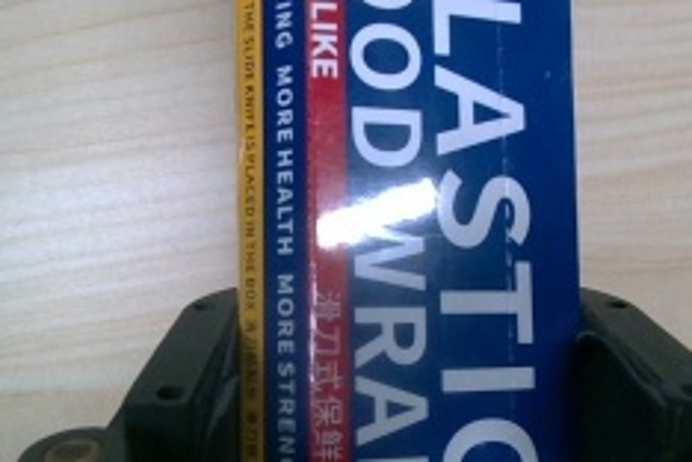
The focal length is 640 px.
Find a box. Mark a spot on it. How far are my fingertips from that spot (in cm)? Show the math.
Where the fingertips would meet: pixel (398, 339), depth ≈ 11.4 cm
Box: pixel (409, 229), depth ≈ 8.7 cm
Forward = object depth − fingertip depth = 8.7 − 11.4 = -2.7 cm
Right of the fingertips ≈ -0.1 cm
Down from the fingertips ≈ -1.7 cm
Total distance = √(forward² + right² + down²) = √((-2.7)² + (-0.1)² + (-1.7)²) = 3.2 cm
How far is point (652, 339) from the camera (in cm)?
8.5
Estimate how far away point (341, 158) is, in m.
0.087
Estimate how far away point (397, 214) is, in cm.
8.7
